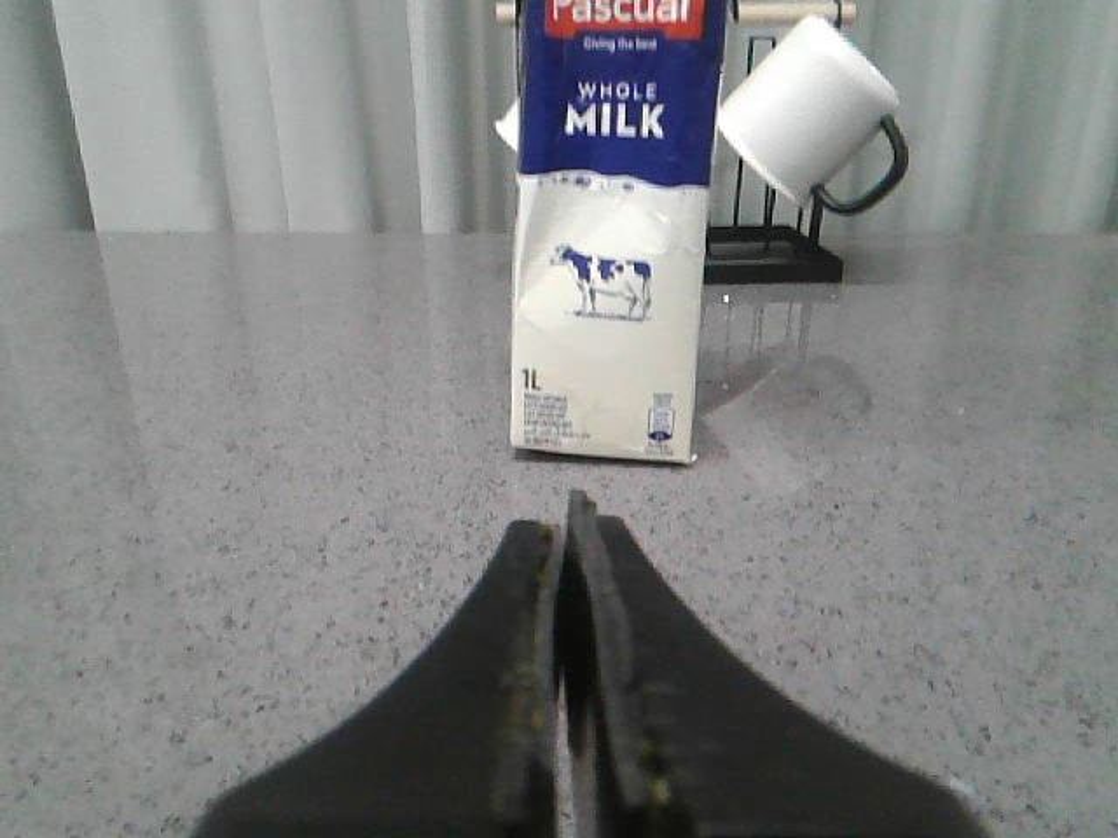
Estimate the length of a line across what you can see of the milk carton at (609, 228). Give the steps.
Actual size: about 7.0 cm
Opposite edges: (518, 226), (705, 231)
Apparent size = sqrt((705 - 518)^2 + (231 - 226)^2) = 187 px
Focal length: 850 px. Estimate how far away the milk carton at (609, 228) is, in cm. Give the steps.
Distance from the camera = focal length * actual size / apparent size = 850 * 7.0 / 187 = 31.8 cm
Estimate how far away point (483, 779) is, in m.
0.060
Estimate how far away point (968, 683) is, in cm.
23.4
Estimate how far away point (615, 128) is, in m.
0.308
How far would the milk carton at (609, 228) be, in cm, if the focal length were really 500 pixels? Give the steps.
Distance from the camera = focal length * actual size / apparent size = 500 * 7.0 / 187 = 18.7 cm
